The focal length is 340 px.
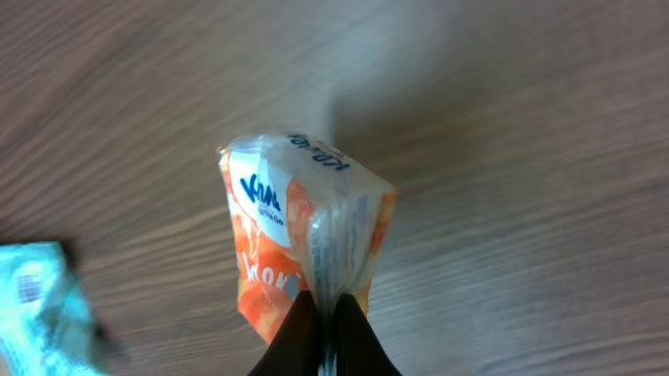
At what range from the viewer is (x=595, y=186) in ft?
0.597

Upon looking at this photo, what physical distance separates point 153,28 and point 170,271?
0.164 meters

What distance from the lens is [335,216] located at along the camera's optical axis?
0.240ft

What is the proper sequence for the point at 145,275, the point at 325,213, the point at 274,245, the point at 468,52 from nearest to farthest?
the point at 325,213
the point at 274,245
the point at 468,52
the point at 145,275

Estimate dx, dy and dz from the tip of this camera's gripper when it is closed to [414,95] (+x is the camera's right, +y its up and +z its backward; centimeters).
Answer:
(4.5, 8.4, -8.9)

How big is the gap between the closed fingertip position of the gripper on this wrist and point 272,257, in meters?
0.022

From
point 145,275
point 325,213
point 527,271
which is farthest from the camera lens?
point 145,275

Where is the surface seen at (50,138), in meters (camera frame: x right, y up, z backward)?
(-0.193, 0.033, -0.231)

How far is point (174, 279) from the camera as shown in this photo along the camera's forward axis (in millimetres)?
251

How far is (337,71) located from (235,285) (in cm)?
16.3

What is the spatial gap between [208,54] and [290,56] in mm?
49

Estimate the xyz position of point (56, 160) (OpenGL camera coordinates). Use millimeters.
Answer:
(-193, 18, -236)

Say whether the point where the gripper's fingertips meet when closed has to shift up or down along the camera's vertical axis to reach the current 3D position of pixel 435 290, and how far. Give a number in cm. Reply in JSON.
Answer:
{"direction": "down", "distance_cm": 3.2}

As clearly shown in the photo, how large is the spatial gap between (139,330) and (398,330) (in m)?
0.208

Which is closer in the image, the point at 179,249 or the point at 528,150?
the point at 528,150

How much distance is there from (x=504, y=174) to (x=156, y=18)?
0.714ft

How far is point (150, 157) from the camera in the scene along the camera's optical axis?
223 mm

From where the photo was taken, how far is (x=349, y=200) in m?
0.075

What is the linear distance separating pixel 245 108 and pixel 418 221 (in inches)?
4.90

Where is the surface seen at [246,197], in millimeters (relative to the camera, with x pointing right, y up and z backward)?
(-24, -3, -97)

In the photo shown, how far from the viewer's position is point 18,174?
246mm

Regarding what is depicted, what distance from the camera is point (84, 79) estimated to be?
214mm

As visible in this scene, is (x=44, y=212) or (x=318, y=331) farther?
(x=44, y=212)

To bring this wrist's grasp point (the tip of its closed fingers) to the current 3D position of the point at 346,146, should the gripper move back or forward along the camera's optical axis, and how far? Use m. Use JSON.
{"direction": "forward", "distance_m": 0.104}

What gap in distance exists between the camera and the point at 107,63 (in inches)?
8.18

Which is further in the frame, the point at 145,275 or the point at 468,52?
the point at 145,275

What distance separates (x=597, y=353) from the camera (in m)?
0.212
